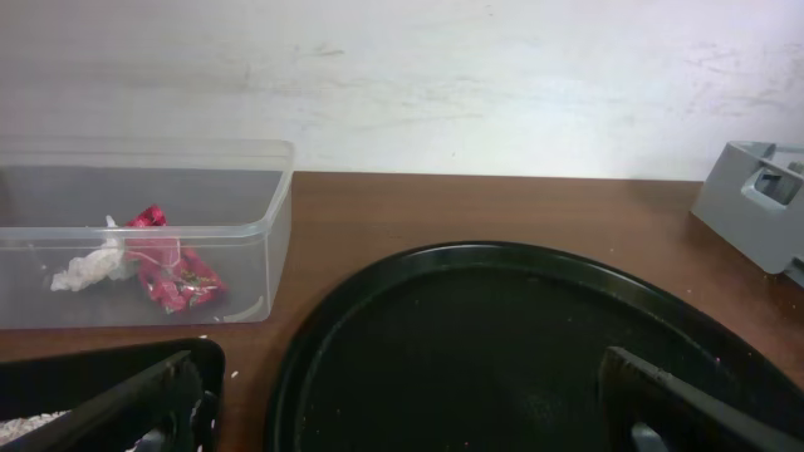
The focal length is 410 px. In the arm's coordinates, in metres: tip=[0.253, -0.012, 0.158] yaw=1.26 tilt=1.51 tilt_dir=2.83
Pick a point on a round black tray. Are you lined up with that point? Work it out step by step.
Round black tray: at (445, 353)
Where the gripper would land if lowered straight down: below the image
Error right in the image ≈ 0.044 m
Error up in the image ≈ 0.164 m
Image right, in the arm's axes = (cos(yaw), sin(yaw)) = (cos(1.26), sin(1.26)) = (0.306, 0.952)
Image up, in the arm's axes = (-sin(yaw), cos(yaw)) = (-0.952, 0.306)
Move = error right * image right + error up * image up = 0.044 * (0.306, 0.952) + 0.164 * (-0.952, 0.306) = (-0.143, 0.092) m
Target = tip + move = (0.253, -0.012) + (-0.143, 0.092) = (0.110, 0.080) m
Distance to move = sqrt((-0.143)^2 + 0.092^2) = 0.170 m
Lined up (within 0.02 m)? 0.170 >= 0.02, so no
